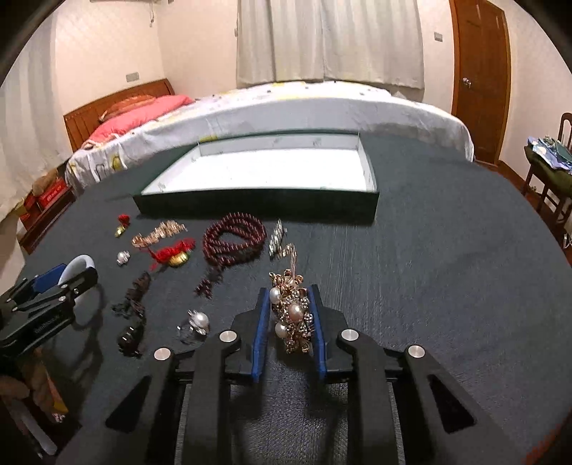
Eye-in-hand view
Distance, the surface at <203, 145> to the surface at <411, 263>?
17.0 inches
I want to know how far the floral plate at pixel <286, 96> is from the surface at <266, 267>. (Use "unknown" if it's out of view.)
unknown
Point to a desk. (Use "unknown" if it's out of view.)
<447, 279>
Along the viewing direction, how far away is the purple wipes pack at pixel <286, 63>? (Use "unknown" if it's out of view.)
unknown
